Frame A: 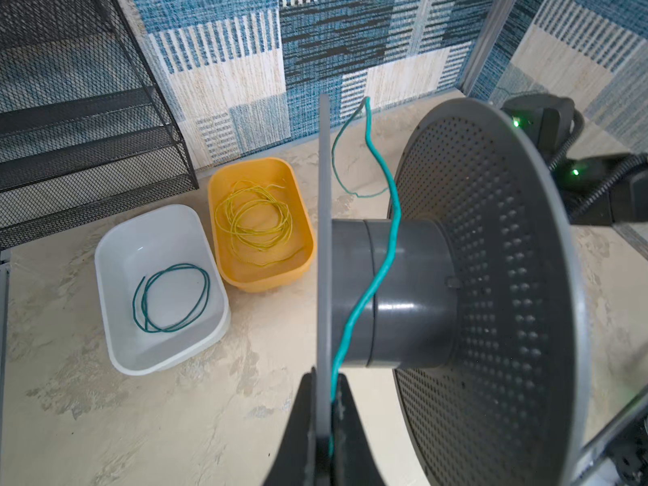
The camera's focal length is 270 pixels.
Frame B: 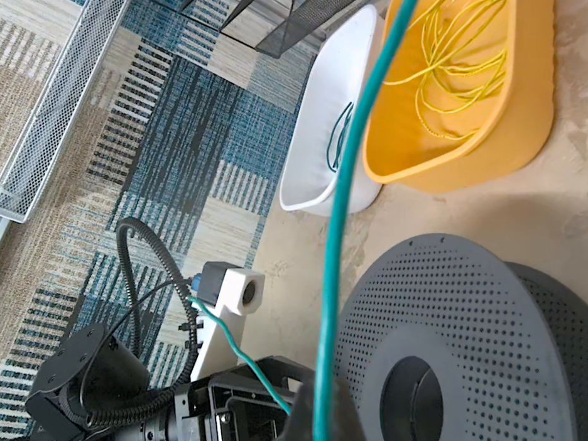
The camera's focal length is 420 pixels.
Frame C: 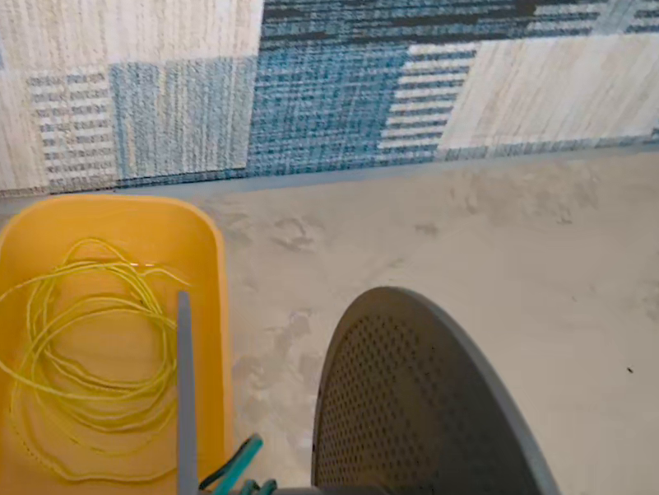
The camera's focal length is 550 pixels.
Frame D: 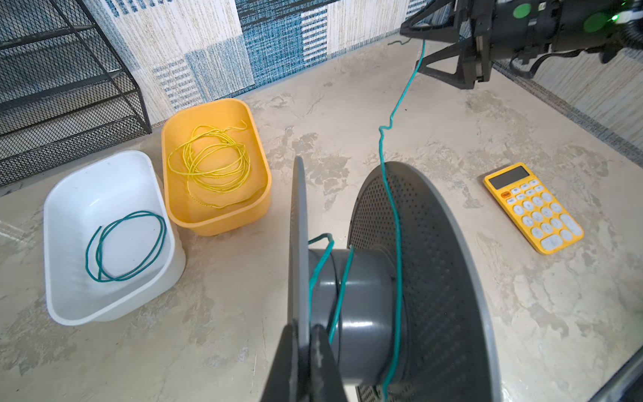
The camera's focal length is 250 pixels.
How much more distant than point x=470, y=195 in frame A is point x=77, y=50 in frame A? 29 centimetres.
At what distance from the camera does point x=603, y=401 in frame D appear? 33 centimetres.
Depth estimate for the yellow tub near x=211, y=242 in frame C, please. 41 centimetres.
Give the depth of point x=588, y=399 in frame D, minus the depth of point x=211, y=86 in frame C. -17 centimetres.
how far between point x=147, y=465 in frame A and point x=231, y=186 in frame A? 43 centimetres.
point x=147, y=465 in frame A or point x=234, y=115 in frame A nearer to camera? Point x=147, y=465 in frame A.
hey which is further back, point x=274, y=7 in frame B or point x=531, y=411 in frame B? Point x=274, y=7 in frame B.
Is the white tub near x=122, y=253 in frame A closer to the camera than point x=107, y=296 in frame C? Nope.
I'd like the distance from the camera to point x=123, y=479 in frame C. 33 centimetres.
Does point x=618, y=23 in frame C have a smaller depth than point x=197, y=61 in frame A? Nope.
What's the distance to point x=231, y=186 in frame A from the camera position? 55 centimetres.
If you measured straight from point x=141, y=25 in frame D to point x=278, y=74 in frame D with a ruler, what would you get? 30 centimetres.
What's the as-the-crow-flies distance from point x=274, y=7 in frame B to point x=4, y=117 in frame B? 49 centimetres.
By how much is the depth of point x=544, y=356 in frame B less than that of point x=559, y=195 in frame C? 43 centimetres.
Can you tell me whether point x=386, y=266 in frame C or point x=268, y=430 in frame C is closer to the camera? Point x=268, y=430 in frame C.
